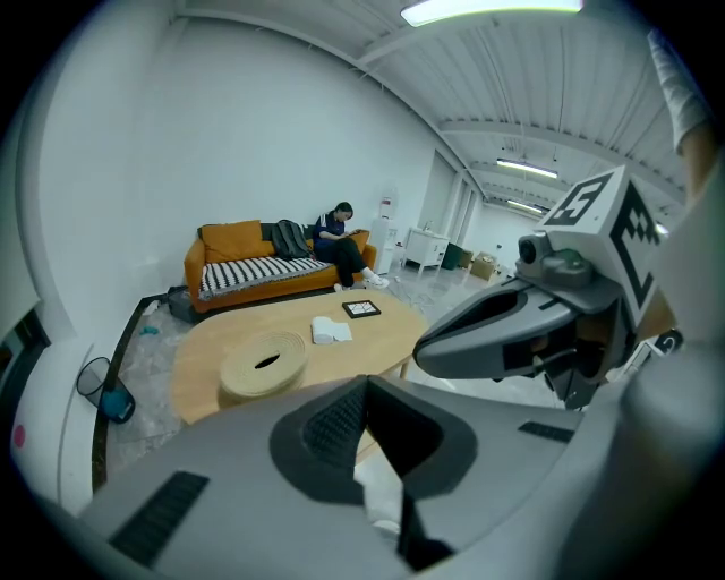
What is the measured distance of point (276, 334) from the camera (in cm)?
40.4

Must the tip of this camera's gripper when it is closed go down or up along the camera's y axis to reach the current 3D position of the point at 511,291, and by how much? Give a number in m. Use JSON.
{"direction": "up", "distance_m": 0.054}

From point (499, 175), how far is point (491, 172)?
8.90 inches

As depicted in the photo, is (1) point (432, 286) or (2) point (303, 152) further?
(1) point (432, 286)

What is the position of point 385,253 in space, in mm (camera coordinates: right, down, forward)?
(357, -585, 2486)

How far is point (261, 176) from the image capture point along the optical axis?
50.02 inches

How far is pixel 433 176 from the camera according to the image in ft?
9.781

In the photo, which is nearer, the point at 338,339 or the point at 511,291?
the point at 511,291

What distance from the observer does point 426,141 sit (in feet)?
7.675

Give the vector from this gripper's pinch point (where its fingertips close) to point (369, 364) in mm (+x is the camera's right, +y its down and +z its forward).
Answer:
(17, 170, 395)

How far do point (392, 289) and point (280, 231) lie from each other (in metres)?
1.498

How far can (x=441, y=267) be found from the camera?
12.751 feet

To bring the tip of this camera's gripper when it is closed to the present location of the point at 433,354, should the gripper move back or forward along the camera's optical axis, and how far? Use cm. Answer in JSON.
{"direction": "back", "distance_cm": 2.0}

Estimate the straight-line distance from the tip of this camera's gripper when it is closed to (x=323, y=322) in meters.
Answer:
0.506

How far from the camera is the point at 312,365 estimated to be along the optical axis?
1.512ft

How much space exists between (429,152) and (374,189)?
1623 mm

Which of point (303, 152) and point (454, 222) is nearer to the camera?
point (303, 152)

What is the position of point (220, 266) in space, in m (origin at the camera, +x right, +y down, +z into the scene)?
(-1.063, -0.194, 1.063)

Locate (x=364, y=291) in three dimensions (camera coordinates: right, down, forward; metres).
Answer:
(0.014, -0.004, 0.948)

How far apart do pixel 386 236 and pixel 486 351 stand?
7.987ft

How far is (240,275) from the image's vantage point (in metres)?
1.042

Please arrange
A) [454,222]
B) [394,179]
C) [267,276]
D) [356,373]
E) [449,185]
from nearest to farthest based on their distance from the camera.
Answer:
[356,373], [267,276], [394,179], [449,185], [454,222]

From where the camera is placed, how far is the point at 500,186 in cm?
376.6

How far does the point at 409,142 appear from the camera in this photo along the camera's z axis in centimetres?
214.6

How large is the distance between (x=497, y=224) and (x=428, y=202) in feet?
11.179

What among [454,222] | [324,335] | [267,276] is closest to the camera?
[324,335]

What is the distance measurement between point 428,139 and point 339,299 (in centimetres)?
345.9
